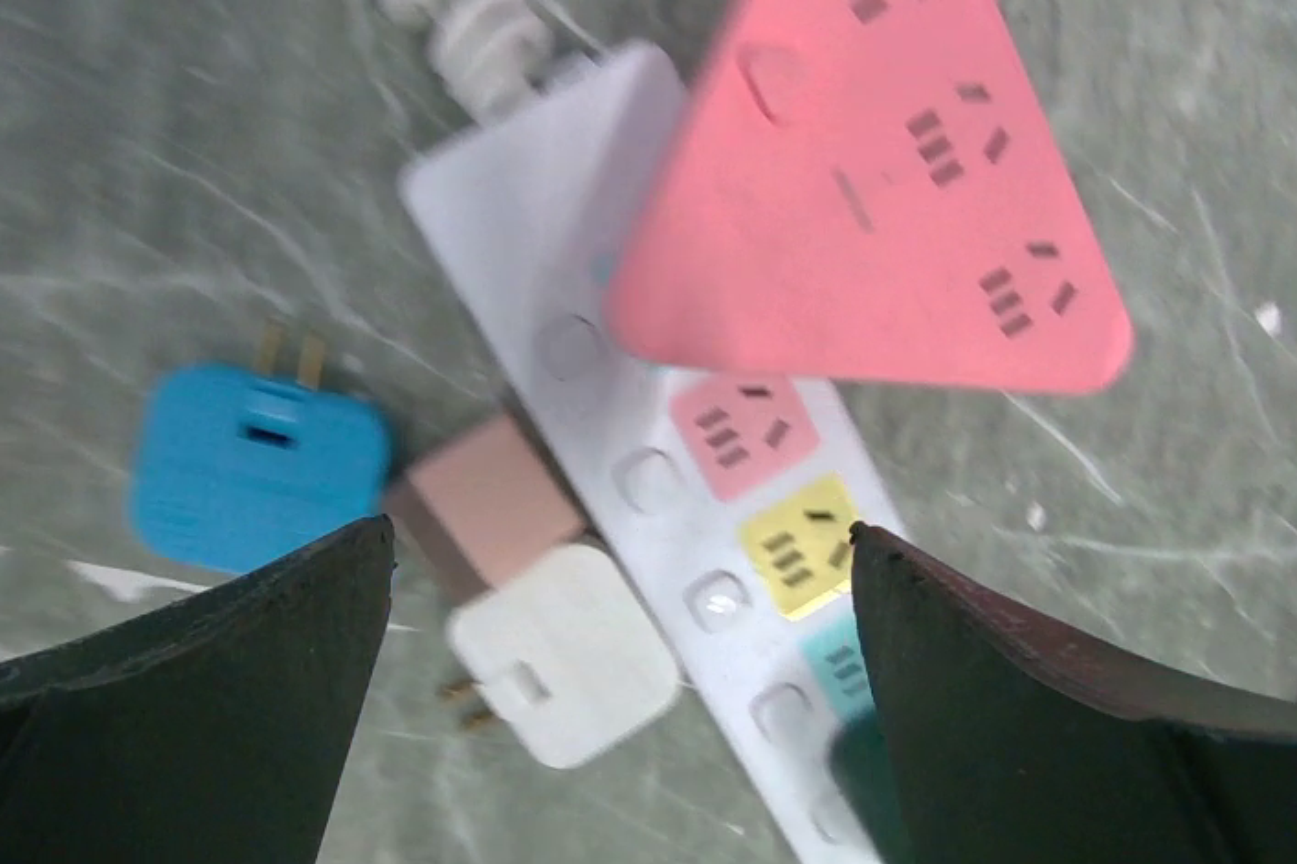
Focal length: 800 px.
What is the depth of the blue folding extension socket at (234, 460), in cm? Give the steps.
True span: about 6.9 cm
Edges: (131, 511), (359, 401)
Apparent span = sqrt((359 - 131)^2 + (511 - 401)^2) = 253 px
Distance = focal length * true span / apparent span = 800 * 6.9 / 253 = 21.8 cm
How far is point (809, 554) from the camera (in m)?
0.233
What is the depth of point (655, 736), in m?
0.269
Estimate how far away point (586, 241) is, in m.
0.209
